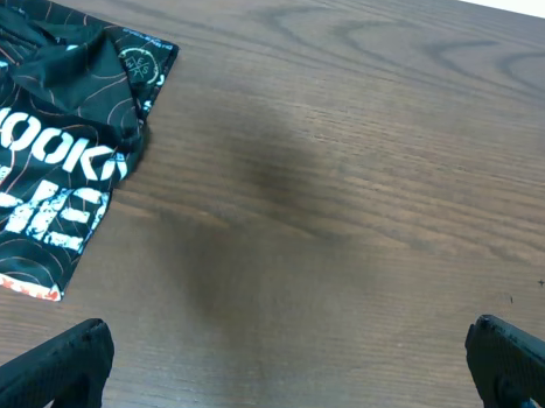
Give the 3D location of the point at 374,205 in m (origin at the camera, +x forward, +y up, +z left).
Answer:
(0.346, -0.002, -0.094)

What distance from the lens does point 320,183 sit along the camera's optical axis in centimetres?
34.9

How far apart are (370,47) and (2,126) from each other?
0.36 meters

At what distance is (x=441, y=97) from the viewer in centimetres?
40.8

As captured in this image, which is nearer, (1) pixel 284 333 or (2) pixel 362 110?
(1) pixel 284 333

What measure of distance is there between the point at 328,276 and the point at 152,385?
6.08 inches

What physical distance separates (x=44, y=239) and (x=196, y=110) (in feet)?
0.56

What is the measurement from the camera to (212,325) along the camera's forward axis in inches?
11.44

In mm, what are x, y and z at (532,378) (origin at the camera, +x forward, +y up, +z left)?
(69, -33, -50)

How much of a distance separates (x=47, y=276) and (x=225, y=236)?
5.15 inches

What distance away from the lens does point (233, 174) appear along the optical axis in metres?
0.34

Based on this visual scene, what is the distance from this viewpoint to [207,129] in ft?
1.18

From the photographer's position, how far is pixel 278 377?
28.0 centimetres

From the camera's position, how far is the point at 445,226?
1.133ft

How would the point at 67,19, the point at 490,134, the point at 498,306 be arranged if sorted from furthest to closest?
the point at 490,134
the point at 67,19
the point at 498,306

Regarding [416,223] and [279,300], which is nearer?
[279,300]

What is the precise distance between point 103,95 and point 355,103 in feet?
0.78

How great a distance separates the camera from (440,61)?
43.0 cm

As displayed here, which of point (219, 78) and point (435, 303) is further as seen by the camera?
point (219, 78)

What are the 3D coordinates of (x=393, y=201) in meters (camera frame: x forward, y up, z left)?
(0.350, 0.003, -0.114)

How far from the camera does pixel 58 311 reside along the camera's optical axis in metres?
0.28

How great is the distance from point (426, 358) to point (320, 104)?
25.4 cm

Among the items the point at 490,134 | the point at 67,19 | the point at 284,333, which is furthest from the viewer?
the point at 490,134
